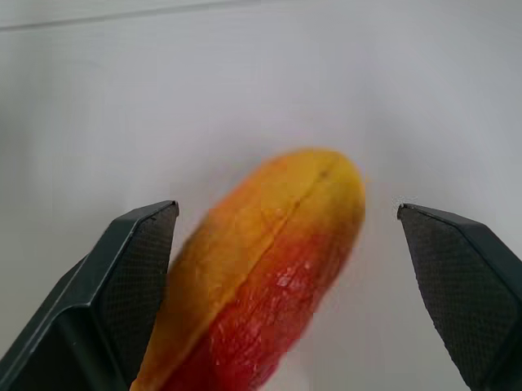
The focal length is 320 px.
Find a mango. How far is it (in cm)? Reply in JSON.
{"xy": [250, 277], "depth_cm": 8.0}
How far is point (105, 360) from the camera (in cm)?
6.1
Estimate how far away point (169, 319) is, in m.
0.078
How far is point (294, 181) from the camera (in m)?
0.098
